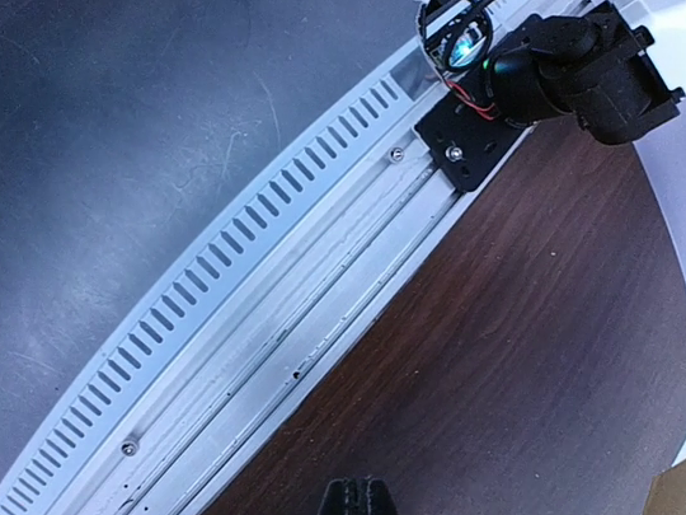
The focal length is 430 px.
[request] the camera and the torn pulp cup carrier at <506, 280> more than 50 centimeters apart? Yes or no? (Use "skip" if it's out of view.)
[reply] skip
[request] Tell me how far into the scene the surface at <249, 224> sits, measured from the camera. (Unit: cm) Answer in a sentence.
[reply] From the viewpoint of this photo, the surface at <249, 224> is 26.9 centimeters away.
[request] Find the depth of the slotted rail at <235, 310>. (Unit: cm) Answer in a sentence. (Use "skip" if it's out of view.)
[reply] The camera sees the slotted rail at <235, 310> at a depth of 26.9 centimeters.
